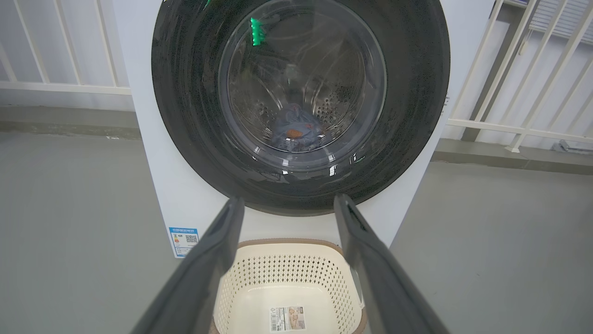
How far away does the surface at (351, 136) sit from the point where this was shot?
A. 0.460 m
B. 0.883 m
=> A.
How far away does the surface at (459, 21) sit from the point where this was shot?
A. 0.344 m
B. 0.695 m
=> A.
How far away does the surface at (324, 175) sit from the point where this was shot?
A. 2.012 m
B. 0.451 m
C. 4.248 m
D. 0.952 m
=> B.
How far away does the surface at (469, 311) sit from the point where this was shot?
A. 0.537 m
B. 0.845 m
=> A.
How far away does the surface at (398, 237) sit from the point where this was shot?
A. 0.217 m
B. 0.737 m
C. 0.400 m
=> B.
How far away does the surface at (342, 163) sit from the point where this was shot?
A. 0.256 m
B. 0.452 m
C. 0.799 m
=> B.
